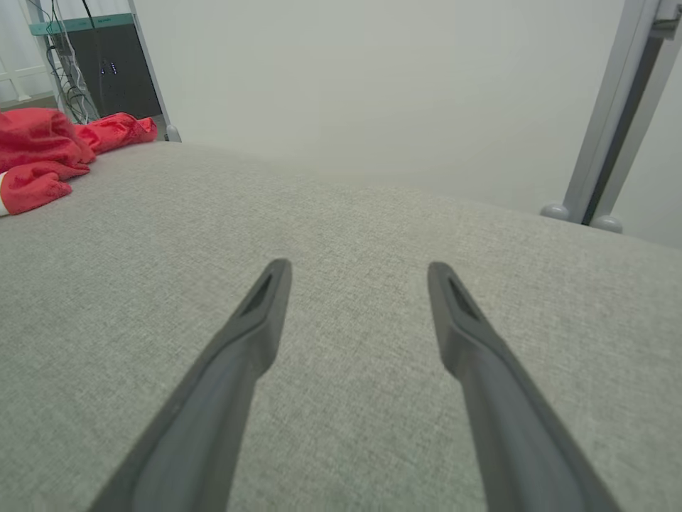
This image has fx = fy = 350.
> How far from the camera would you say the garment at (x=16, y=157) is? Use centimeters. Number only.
32.5
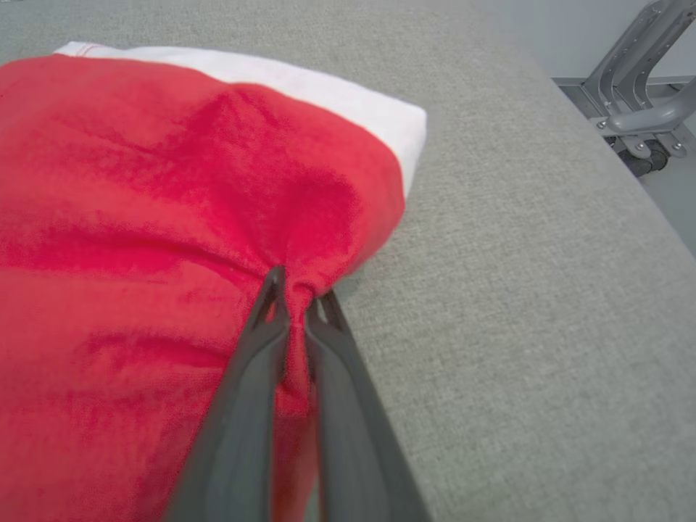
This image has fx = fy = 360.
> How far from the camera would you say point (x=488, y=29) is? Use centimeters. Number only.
25.5
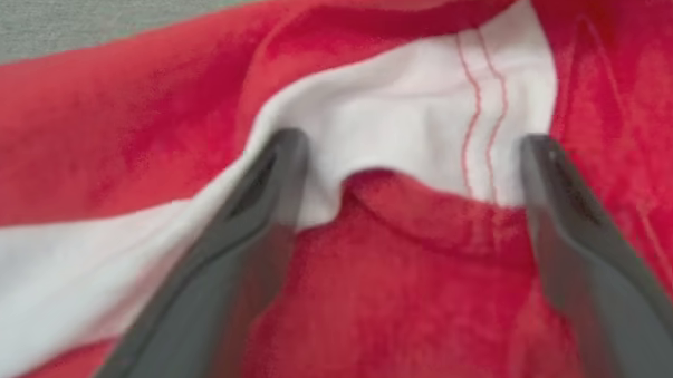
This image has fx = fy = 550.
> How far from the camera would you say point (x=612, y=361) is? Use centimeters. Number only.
6.5
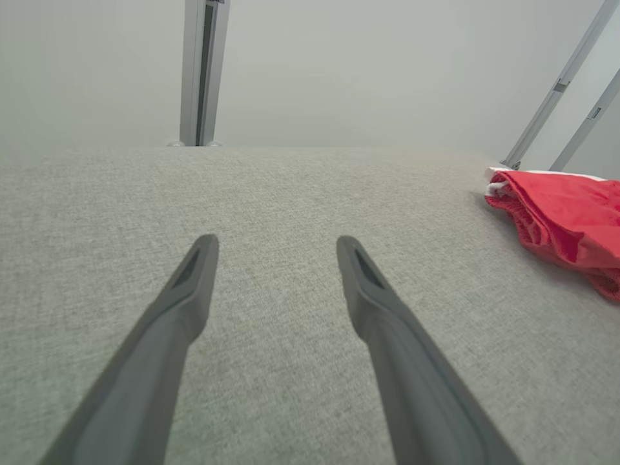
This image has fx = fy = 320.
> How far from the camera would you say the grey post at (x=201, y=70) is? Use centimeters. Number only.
51.5
